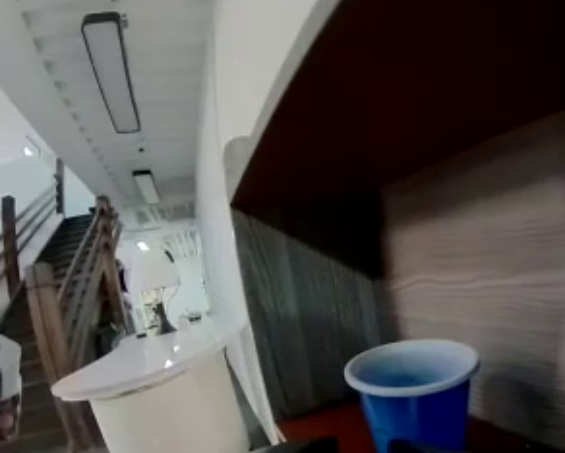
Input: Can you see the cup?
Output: yes
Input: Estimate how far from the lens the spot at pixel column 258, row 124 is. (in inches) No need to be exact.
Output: 6 inches
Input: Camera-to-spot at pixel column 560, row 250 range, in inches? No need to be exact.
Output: 4 inches
